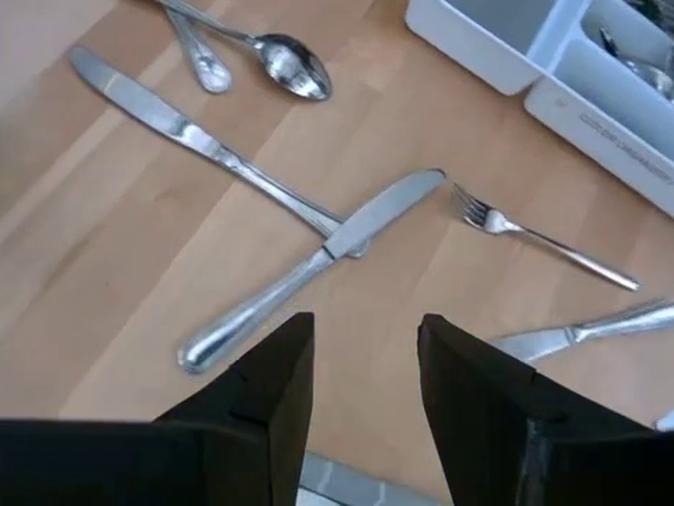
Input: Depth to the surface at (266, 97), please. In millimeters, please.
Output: Roughly 319 millimeters
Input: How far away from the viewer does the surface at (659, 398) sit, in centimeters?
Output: Roughly 33.9 centimeters
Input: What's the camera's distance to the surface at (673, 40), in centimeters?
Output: Roughly 38.7 centimeters
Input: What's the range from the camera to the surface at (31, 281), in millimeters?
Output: Roughly 247 millimeters
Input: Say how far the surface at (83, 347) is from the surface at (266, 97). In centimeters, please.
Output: Roughly 20.1 centimeters
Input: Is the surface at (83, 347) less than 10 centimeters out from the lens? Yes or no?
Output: No
